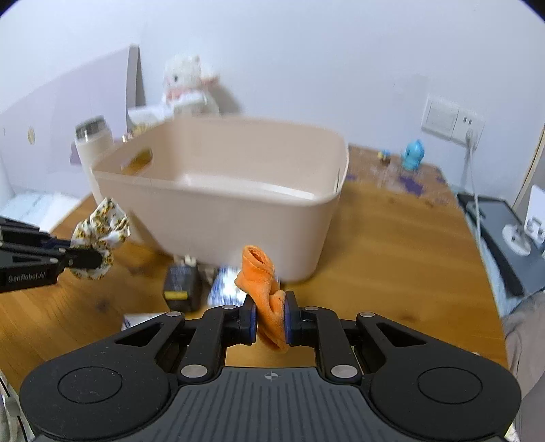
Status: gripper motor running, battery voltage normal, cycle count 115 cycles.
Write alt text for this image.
A robot gripper near a crumpled orange item in front of a white box on a wooden table.

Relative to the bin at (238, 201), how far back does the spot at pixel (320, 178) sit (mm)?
169 millimetres

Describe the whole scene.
A large white open box sits on a wooden tabletop, with a crumpled orange item and some small dark and pale objects in front of it. A black gripper reaches in from the bottom, and another black gripper at the left is by a crumpled greyish item. Pale walls or panels stand behind the table.

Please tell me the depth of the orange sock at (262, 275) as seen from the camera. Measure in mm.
131 millimetres

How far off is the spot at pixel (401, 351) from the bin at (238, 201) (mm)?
161 millimetres

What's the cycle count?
The cycle count is 115 cycles.

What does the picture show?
A black robot gripper is over a wooden table with a large white box, an orange crumpled item and a few small objects on it.

